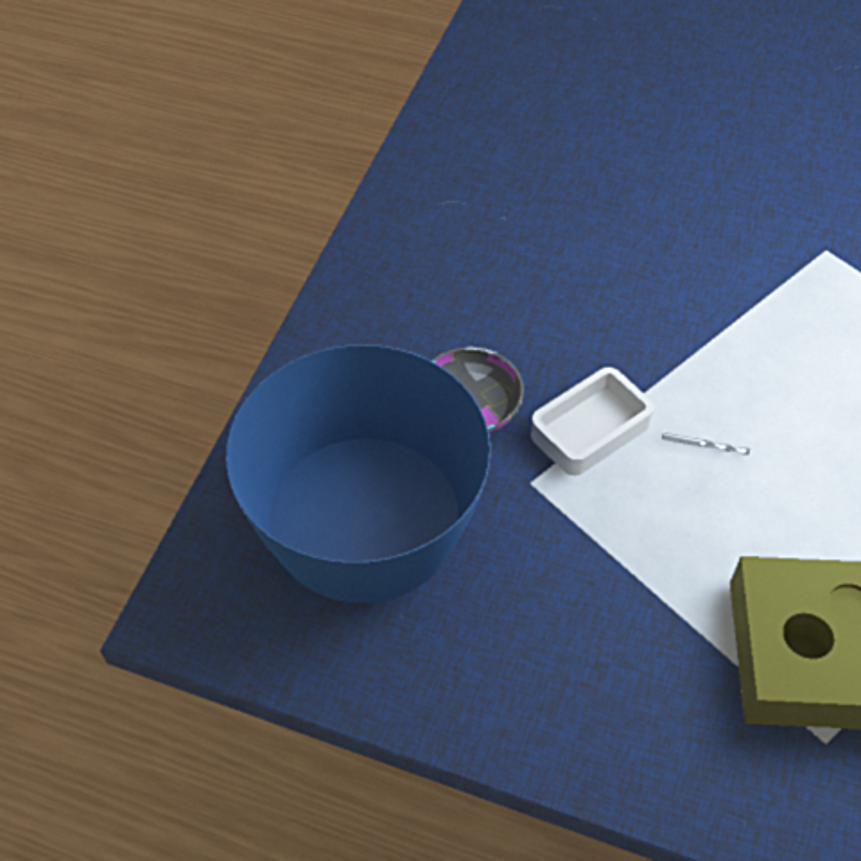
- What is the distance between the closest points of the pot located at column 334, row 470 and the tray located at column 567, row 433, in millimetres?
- 82 millimetres
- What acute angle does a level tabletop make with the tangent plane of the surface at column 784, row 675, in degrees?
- 0°
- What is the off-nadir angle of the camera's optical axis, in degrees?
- 36°
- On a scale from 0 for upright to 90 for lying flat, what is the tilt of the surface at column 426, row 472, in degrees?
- 89°
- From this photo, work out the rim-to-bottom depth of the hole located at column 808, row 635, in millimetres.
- 38 millimetres
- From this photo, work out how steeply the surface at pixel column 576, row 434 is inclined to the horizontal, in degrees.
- 0°
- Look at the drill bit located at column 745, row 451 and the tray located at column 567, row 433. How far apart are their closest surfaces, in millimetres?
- 14 millimetres
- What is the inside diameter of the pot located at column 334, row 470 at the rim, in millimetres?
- 209 millimetres
